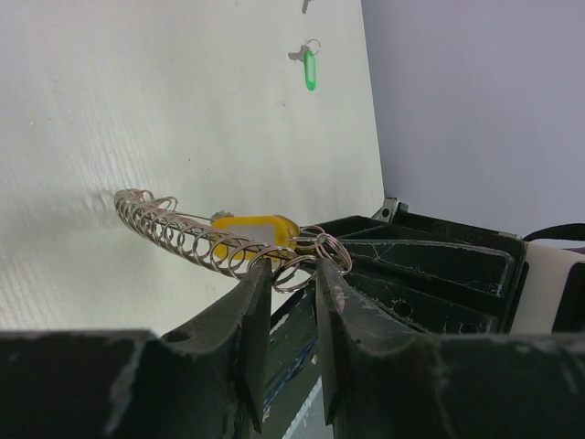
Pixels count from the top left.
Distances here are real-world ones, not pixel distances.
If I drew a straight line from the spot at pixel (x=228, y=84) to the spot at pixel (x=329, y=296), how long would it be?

Around 0.269 m

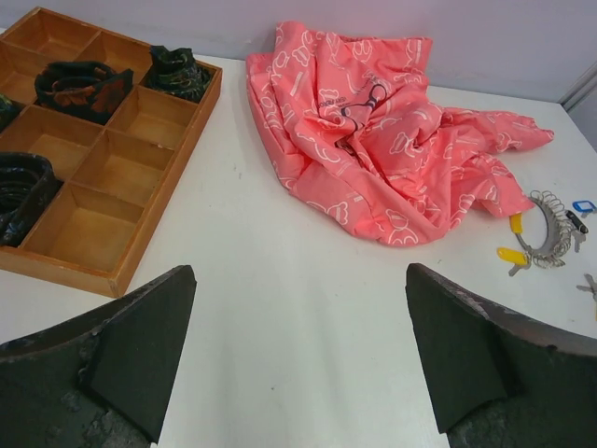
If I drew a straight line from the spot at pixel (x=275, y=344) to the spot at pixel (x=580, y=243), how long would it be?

Around 0.545 m

